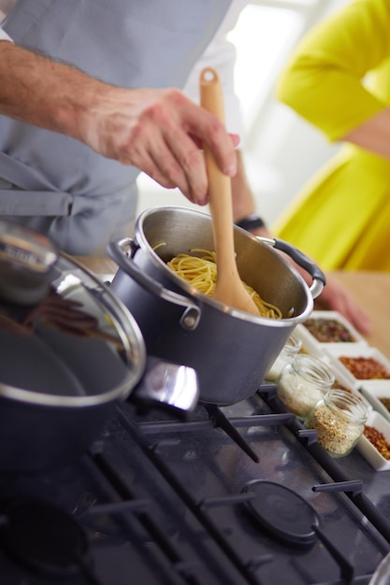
How far is the burner cap seen at (282, 512) from me, looking through this camera? Answer in feet. Tell me briefly.
=> About 3.8 ft from the camera.
What is the distance between the camera and the stainless steel pot seen at (199, 315)? Answer in feet. Tell me briefly.
=> 3.7 ft, roughly.
What's the distance to the wooden spoon seen at (222, 207) from the camera position? Answer in feet. Answer in a sentence.
=> The wooden spoon seen at (222, 207) sits about 4.0 ft away.
